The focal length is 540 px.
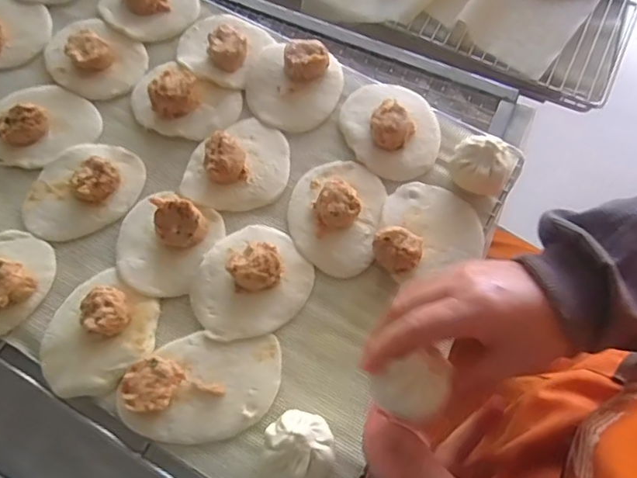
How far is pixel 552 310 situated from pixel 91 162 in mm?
390

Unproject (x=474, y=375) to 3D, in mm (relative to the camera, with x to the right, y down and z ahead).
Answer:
(98, 86, 338)

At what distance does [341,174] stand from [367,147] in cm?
3.7

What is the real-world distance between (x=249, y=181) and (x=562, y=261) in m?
0.28

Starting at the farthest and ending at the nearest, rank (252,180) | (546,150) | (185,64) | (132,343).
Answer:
(546,150)
(185,64)
(252,180)
(132,343)

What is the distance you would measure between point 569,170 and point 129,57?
1281 millimetres

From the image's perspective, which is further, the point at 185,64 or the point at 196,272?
the point at 185,64

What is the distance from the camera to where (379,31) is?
0.56m

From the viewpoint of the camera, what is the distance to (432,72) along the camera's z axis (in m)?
0.55

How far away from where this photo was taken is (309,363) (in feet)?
1.44

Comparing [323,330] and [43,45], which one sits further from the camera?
[43,45]

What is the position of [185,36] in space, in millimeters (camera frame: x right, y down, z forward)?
(-137, -209, 565)

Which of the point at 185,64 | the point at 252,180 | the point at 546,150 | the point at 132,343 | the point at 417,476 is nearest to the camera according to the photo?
the point at 417,476

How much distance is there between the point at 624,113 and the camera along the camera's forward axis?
4.732 ft

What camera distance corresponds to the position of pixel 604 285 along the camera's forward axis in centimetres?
29.9

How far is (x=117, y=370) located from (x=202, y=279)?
0.10 meters

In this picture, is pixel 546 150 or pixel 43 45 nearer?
pixel 43 45

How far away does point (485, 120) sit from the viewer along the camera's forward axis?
0.53 metres

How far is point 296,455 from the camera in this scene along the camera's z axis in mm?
371

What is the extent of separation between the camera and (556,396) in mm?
423

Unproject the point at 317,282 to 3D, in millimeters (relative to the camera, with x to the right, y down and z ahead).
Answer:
(0, 37, 460)

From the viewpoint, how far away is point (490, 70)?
560mm

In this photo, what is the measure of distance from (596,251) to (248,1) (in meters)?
0.45
